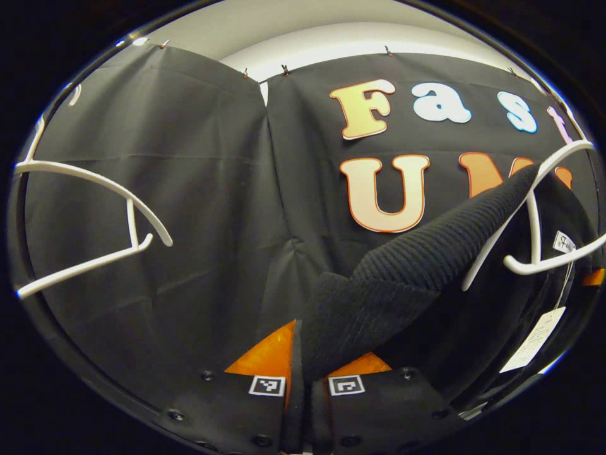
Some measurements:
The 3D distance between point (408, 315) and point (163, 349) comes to 0.64 m.
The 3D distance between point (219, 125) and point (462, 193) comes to 0.98 m.
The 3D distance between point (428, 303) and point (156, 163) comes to 0.65 m.
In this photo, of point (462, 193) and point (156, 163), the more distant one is point (462, 193).
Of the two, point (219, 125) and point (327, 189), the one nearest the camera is point (219, 125).
